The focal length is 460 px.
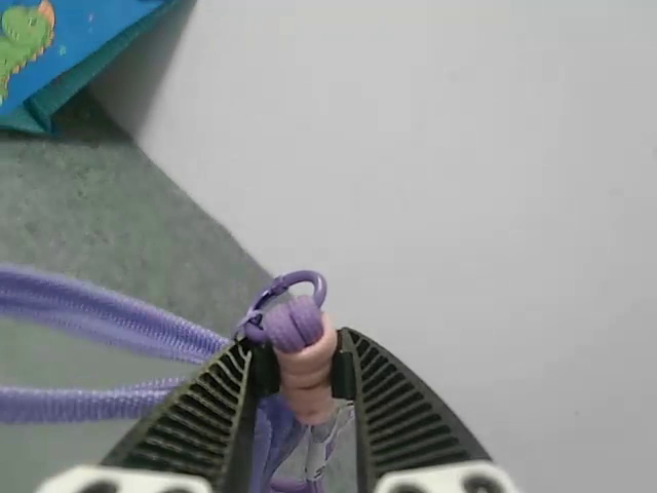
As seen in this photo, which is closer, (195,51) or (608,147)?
(608,147)

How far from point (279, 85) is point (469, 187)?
22.2 centimetres

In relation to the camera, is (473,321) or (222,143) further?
(222,143)

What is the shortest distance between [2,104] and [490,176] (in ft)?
1.559

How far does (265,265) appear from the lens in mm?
549

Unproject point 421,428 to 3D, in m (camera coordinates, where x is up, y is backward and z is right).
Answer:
(-0.034, -0.087, 0.016)

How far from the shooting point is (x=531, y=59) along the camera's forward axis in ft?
1.230

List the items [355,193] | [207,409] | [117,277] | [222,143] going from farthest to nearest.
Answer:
[222,143], [355,193], [117,277], [207,409]

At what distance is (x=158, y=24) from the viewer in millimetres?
531

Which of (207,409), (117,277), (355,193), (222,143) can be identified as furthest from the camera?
(222,143)

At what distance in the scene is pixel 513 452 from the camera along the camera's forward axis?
1.537 feet

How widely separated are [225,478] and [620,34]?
1.326ft

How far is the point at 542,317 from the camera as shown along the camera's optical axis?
423 millimetres

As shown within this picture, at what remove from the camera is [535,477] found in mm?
466

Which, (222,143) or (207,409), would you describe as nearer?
(207,409)

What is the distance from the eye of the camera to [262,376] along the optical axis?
0.379 feet

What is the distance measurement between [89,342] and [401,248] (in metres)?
0.287

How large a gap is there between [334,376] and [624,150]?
0.350 metres

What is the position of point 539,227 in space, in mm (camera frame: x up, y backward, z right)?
(17, -404, 175)

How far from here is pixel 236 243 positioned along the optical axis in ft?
1.809

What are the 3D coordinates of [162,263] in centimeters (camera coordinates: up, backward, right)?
(-1.6, -46.3, -17.6)

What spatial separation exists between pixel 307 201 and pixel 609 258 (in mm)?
290

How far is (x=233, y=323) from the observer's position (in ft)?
1.500
